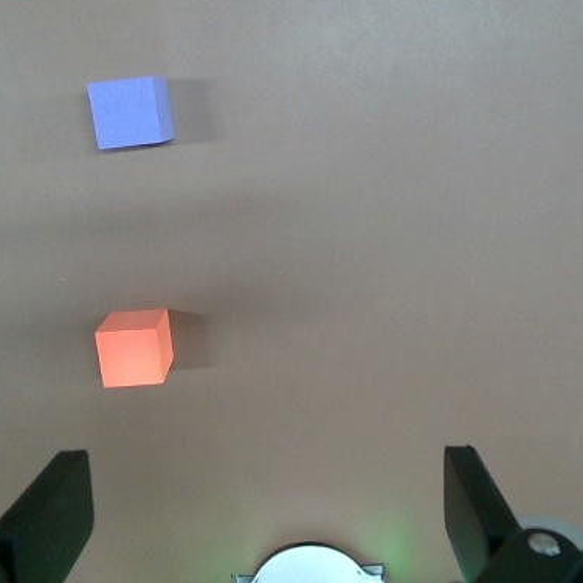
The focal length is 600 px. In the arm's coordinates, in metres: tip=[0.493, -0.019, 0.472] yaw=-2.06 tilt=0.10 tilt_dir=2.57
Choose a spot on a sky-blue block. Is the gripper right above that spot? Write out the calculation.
Sky-blue block: at (134, 113)
Going straight down, the gripper lands at: (296, 198)
Error right in the picture ≈ -0.145 m
Error up in the picture ≈ 0.088 m
Picture right, in the arm's axes = (cos(yaw), sin(yaw)) = (cos(-2.06), sin(-2.06)) = (-0.470, -0.883)
Picture up, in the arm's axes = (-sin(yaw), cos(yaw)) = (0.883, -0.470)
Move = error right × picture right + error up × picture up = -0.145 × (-0.470, -0.883) + 0.088 × (0.883, -0.470) = (0.146, 0.087) m
Target = tip + move = (0.493, -0.019) + (0.146, 0.087) = (0.639, 0.068) m
Length of the move = √(0.146² + 0.087²) = 0.170 m
Lined up (within 0.02 m)? 0.170 ≥ 0.02, so no
